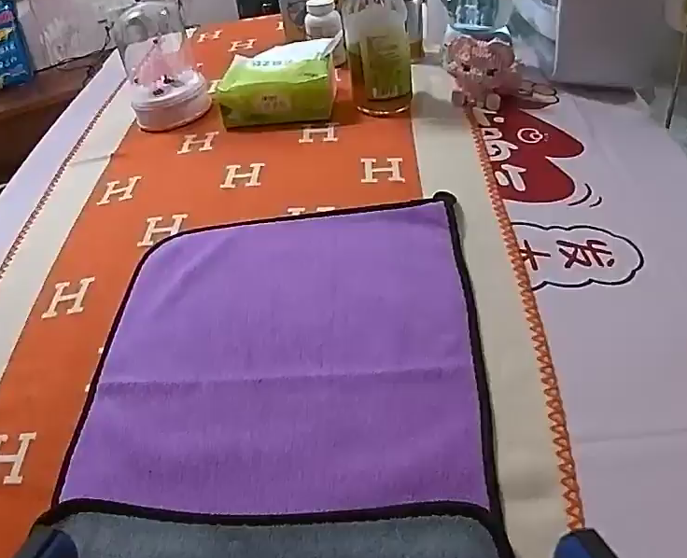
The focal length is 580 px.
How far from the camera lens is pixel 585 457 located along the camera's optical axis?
0.339 metres

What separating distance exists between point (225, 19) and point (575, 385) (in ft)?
7.662

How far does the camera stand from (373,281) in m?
0.468

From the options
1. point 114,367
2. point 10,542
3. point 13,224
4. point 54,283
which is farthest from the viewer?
point 13,224

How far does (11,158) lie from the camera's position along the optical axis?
223.9cm

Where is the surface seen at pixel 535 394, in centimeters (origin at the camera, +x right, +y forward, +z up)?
(13.5, 37.9, -7.7)

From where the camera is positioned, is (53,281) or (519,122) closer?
(53,281)

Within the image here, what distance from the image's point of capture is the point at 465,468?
1.105 ft

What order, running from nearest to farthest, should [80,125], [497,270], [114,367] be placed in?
[114,367], [497,270], [80,125]

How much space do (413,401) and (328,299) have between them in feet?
0.389

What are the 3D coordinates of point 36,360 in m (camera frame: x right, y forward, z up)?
(-0.271, 0.450, -0.065)

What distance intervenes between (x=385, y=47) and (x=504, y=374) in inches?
16.30

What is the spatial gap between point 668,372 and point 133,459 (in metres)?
0.399

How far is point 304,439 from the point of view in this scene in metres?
0.365

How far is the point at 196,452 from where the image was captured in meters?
0.364

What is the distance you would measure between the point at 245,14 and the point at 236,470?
2048 mm

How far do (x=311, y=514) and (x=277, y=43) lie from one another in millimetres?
826

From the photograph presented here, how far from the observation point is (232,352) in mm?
427

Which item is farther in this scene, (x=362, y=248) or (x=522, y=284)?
(x=362, y=248)

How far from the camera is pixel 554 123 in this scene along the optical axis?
65.8 centimetres

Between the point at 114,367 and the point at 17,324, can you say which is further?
the point at 17,324

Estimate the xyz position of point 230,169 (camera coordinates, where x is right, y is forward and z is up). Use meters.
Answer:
(-0.127, 0.634, 0.127)

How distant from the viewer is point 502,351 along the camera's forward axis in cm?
40.9
